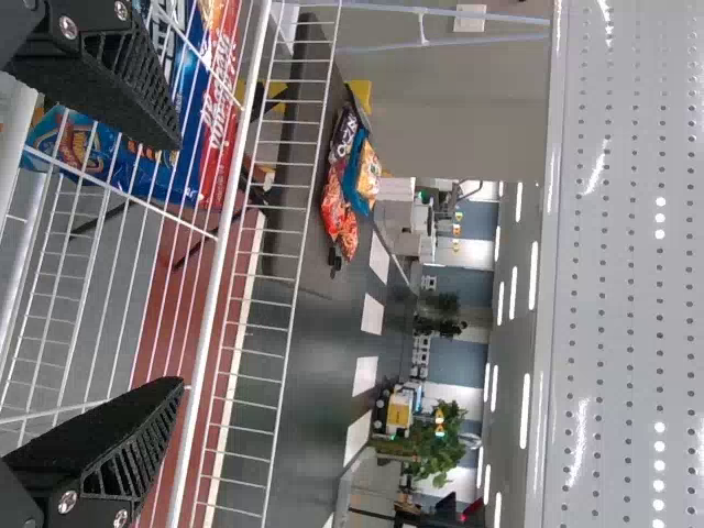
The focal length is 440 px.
which one closer to camera, the surface at x=619, y=496 or the surface at x=617, y=168?
Answer:
It's the surface at x=619, y=496.
Which has the lower depth value, the surface at x=662, y=46 or the surface at x=652, y=364?
Answer:
The surface at x=652, y=364, by the look of it.
Can you tell if the surface at x=457, y=151 is closer to the camera than the surface at x=578, y=281?
Answer:
No
